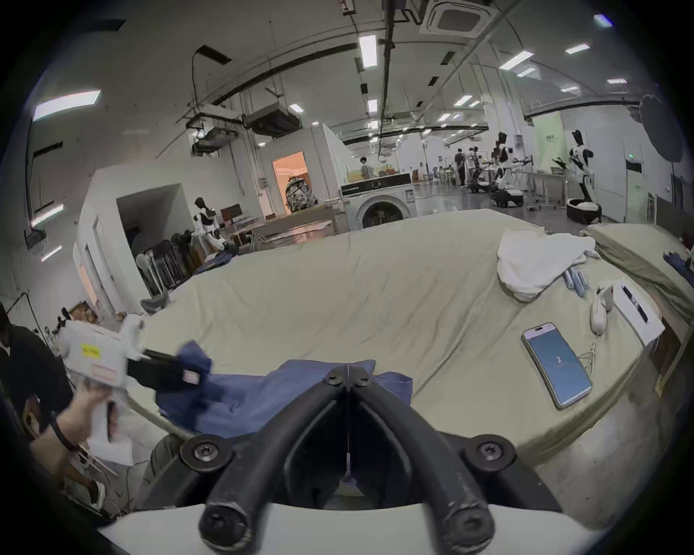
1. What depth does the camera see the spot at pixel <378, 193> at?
1.53 meters.
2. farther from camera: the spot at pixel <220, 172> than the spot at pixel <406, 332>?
Yes.
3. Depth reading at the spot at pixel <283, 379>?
0.30 meters.
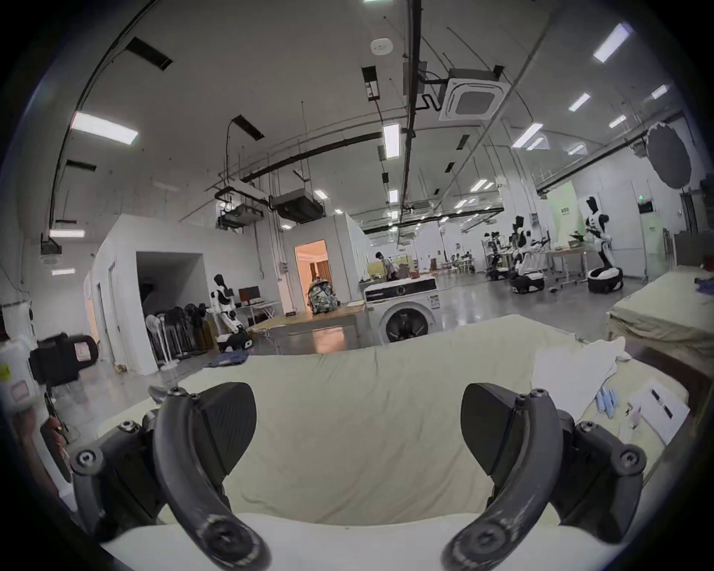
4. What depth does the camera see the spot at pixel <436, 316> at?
1.60 meters.
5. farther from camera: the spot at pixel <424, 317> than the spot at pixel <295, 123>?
No.
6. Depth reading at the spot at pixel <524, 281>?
3.23 meters.
